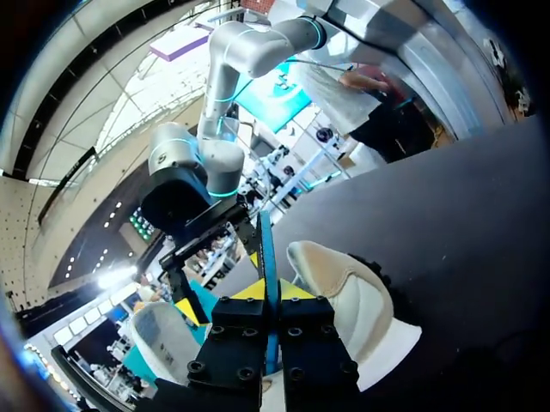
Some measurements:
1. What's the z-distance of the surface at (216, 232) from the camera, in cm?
20.8
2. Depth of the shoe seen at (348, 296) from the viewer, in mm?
86
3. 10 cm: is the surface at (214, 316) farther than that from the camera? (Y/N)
N
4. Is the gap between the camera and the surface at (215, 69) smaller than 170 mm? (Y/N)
N
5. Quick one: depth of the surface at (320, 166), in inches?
170.1
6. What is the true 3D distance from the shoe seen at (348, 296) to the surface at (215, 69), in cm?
56.2
